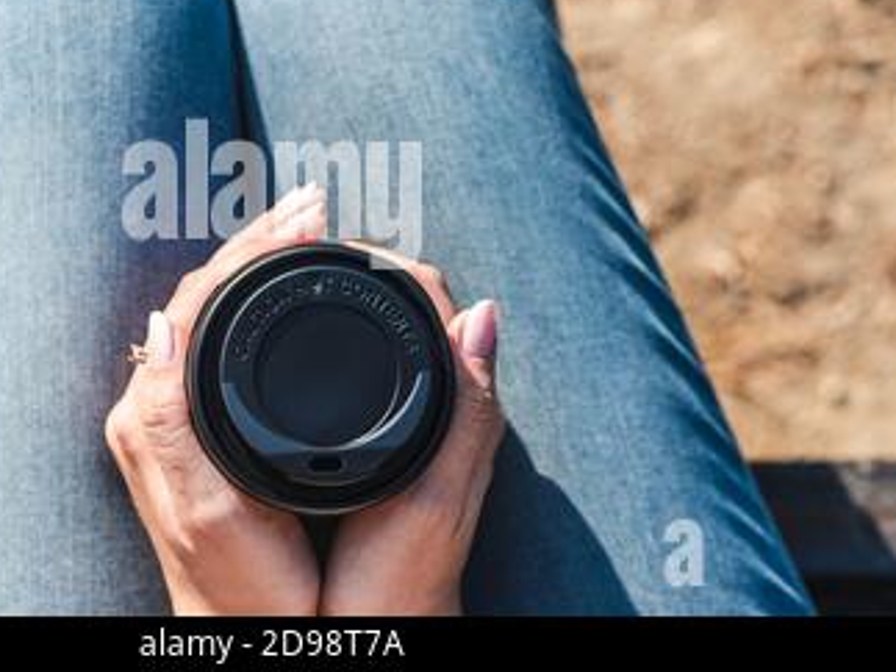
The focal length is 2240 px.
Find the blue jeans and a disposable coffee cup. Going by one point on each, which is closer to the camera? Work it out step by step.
Blue jeans: at (253, 51), depth: about 89.0 cm
Disposable coffee cup: at (320, 379), depth: about 75.8 cm
Compare the depths: 75.8 < 89.0
Closer to the camera: disposable coffee cup
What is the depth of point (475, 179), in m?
0.851
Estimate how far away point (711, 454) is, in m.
0.841
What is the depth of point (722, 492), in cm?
83.6
